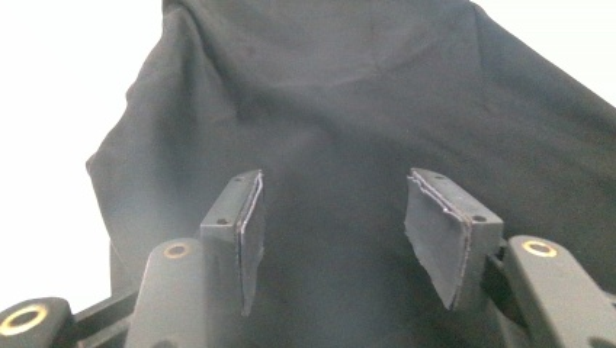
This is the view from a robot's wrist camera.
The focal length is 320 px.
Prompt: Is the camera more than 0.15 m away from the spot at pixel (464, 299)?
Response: Nope.

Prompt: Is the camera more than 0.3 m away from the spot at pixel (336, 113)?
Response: Nope.

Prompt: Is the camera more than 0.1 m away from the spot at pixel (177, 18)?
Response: Yep.

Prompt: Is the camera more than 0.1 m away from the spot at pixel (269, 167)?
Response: Yep.

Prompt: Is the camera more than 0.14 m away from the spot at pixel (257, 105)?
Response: Yep.

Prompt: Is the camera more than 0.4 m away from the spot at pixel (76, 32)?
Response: Nope.

